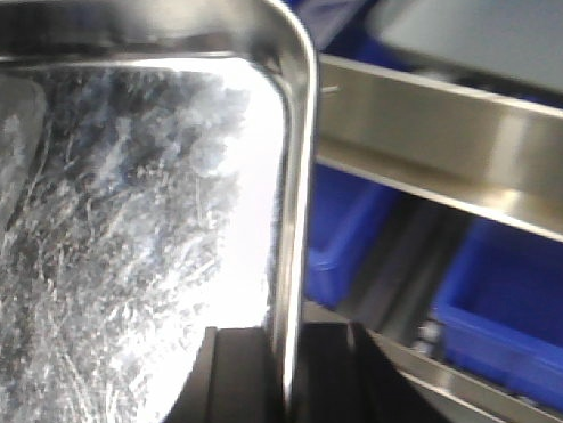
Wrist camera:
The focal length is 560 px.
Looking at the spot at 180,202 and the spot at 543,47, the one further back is the spot at 543,47.
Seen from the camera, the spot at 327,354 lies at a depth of 0.102 m.
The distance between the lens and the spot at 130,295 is 0.145 m.
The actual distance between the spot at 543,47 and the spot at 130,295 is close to 0.308 m.
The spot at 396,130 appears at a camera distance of 0.343 m.
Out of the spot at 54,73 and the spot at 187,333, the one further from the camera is the spot at 54,73.
